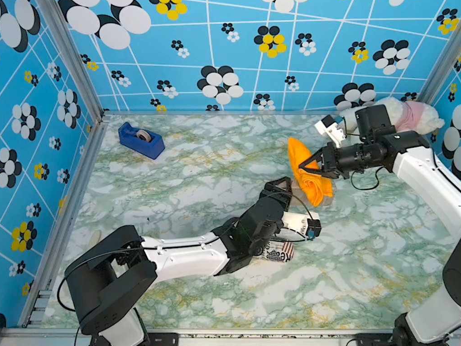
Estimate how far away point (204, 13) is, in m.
0.979
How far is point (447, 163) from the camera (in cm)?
108.6
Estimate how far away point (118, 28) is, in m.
1.005
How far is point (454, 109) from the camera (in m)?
1.063
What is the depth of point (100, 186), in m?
1.051
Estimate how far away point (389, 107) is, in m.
1.085
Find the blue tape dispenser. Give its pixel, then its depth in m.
(149, 144), 1.071 m
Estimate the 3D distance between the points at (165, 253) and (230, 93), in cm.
78.8
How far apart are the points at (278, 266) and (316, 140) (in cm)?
47.1
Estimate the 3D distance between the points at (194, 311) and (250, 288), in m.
0.147
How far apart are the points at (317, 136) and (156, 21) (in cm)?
64.7
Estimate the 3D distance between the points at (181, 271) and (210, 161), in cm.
57.4
